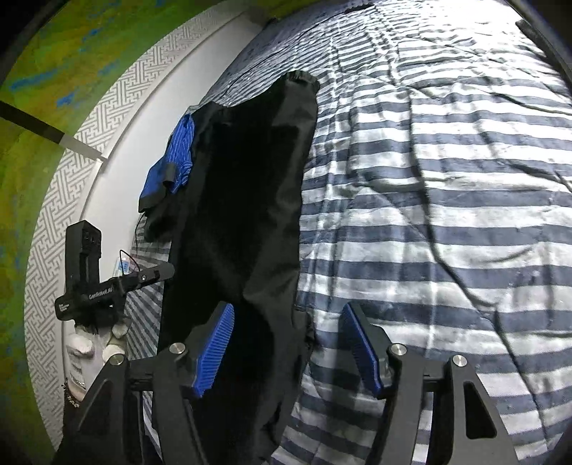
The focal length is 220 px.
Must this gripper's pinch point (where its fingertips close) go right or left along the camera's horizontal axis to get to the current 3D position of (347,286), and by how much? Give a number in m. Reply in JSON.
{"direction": "right", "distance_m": 0.032}

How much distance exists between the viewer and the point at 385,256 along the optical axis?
0.107 meters

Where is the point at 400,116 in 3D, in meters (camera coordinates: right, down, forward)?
(0.081, -0.091, 0.121)

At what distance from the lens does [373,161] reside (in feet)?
0.410

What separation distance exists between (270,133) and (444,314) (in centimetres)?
18.2

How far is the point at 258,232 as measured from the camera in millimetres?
148

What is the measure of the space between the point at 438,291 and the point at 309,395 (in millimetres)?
93

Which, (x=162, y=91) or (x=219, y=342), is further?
(x=162, y=91)

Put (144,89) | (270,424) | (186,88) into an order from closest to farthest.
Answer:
(270,424) < (144,89) < (186,88)

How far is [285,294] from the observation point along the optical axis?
13.0 centimetres

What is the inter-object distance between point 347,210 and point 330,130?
0.253 feet

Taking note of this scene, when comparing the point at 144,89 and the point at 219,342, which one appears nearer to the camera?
the point at 219,342

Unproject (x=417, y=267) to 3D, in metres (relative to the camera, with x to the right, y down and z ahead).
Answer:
(0.065, 0.011, 0.094)

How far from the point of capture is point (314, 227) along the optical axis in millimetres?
144

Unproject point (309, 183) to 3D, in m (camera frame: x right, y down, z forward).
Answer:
(0.017, -0.046, 0.158)

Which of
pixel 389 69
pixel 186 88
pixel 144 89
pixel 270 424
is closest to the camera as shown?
pixel 270 424

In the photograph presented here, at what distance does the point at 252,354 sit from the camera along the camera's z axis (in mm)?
124

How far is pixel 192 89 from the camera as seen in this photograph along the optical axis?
0.714 m

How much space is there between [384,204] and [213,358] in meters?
0.117

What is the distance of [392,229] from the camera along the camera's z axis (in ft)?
0.356

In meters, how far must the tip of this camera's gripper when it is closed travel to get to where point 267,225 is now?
0.054

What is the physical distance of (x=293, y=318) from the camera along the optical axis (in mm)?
123

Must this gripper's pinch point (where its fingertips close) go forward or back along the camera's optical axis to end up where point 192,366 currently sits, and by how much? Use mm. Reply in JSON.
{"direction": "back", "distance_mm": 63}

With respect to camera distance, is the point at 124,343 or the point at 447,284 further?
the point at 124,343

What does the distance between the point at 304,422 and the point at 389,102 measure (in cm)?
23.1

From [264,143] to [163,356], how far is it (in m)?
0.172

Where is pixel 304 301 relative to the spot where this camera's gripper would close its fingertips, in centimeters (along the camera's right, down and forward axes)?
(1.0, -0.2, 0.1)
